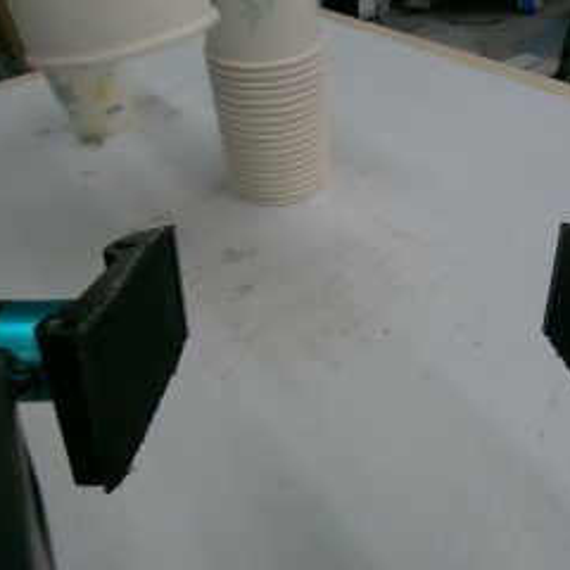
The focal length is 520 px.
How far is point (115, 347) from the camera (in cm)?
8.1
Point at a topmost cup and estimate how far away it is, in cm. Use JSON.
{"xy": [74, 32], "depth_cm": 16.4}
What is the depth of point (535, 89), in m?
0.461
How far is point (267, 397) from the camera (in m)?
0.236
